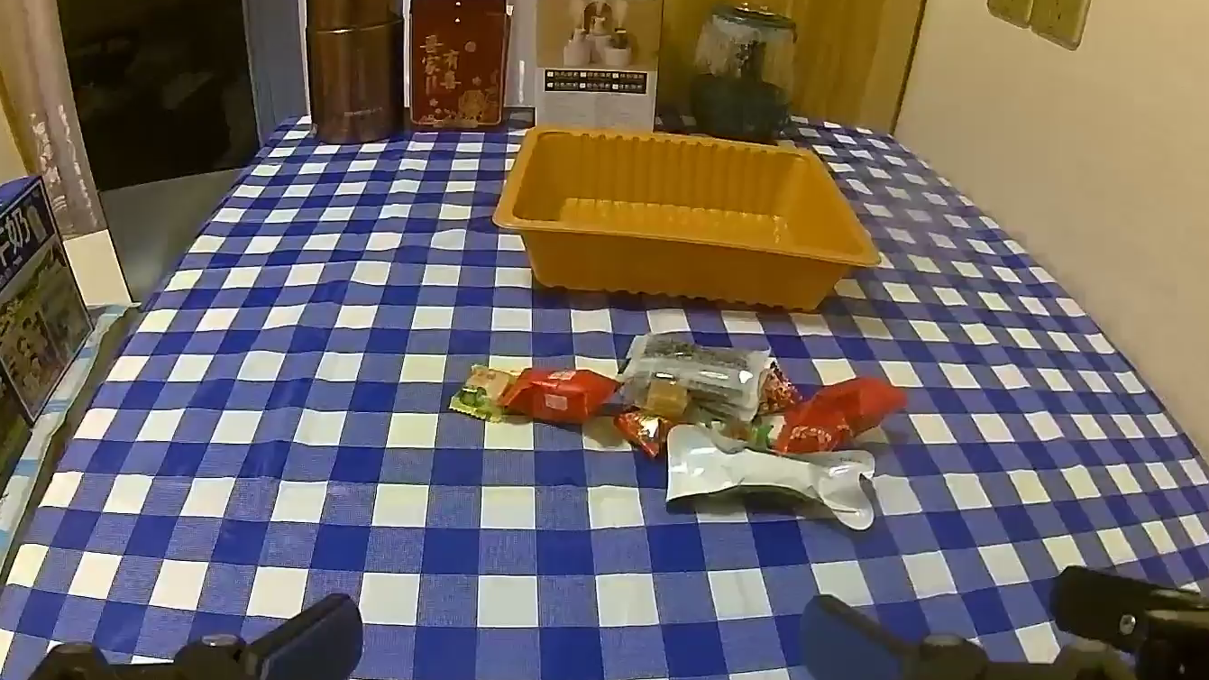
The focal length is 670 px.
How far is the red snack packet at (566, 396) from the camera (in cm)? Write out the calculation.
Real size ≈ 6.1 cm
Opposite edges: (501, 395), (609, 397)
Apparent size = √((609 - 501)² + (397 - 395)²) = 108 px
Distance = focal length × real size / apparent size = 670 × 6.1 / 108 = 37.8 cm
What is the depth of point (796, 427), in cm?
38.6
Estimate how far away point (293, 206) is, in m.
0.568
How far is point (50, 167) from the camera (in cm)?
140.3
